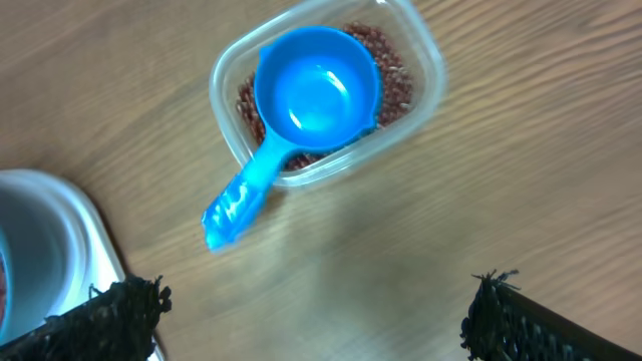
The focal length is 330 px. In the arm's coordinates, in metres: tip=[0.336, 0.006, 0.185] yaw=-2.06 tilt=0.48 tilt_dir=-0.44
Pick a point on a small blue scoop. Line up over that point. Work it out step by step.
Small blue scoop: at (317, 81)
Spot straight below the gripper: (325, 227)
Offset right in the picture ≈ -0.006 m
Offset up in the picture ≈ 0.119 m
Picture right, in the arm's axes = (cos(yaw), sin(yaw)) = (cos(-2.06), sin(-2.06)) = (-0.470, -0.883)
Picture up, in the arm's axes = (-sin(yaw), cos(yaw)) = (0.883, -0.470)
Move = offset right × picture right + offset up × picture up = -0.006 × (-0.470, -0.883) + 0.119 × (0.883, -0.470) = (0.108, -0.051) m
New position = tip + move = (0.336, 0.006) + (0.108, -0.051) = (0.444, -0.045) m
Length of the move = √(0.108² + (-0.051)²) = 0.119 m
Lined up before moving (within 0.02 m)? 0.119 ≥ 0.02, so no
